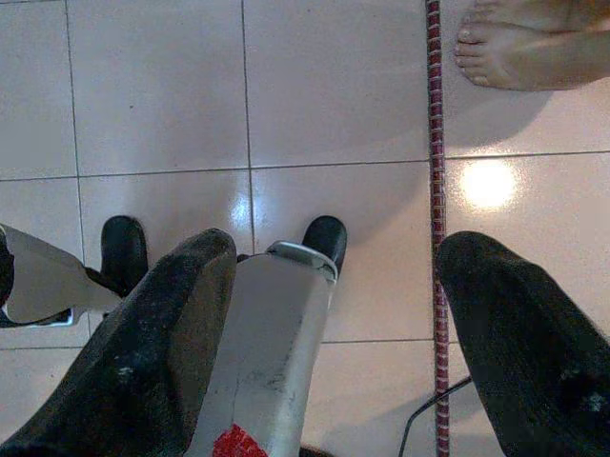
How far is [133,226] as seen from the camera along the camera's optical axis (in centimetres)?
63.1

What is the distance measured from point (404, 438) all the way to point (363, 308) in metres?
0.233

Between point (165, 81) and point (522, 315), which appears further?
point (165, 81)

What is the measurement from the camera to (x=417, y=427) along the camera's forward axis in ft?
2.124

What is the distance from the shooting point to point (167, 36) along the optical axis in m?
0.625

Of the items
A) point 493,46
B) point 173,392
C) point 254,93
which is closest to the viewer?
point 173,392

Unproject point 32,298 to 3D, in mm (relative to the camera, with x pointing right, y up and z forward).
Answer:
(-261, -71, 366)

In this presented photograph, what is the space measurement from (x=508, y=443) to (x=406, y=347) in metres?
0.610

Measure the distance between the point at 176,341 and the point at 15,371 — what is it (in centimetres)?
82.8

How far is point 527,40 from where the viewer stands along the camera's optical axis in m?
0.529

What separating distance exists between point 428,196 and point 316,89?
0.252m

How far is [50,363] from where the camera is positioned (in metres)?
0.676

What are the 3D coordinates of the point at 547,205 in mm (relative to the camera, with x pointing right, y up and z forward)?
(396, 32, 620)

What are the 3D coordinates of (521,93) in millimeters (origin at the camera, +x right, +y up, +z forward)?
(350, 211, 613)

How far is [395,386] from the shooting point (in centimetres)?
64.9

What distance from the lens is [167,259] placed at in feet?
0.251

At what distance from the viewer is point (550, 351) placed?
61 mm

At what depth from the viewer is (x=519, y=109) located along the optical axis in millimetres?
613

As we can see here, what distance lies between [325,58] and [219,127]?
206 mm

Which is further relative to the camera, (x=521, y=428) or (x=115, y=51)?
(x=115, y=51)

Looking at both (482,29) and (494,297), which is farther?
(482,29)

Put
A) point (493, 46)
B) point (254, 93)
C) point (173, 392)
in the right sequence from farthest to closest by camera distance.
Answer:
point (254, 93) > point (493, 46) > point (173, 392)

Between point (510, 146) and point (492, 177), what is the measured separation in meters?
0.058
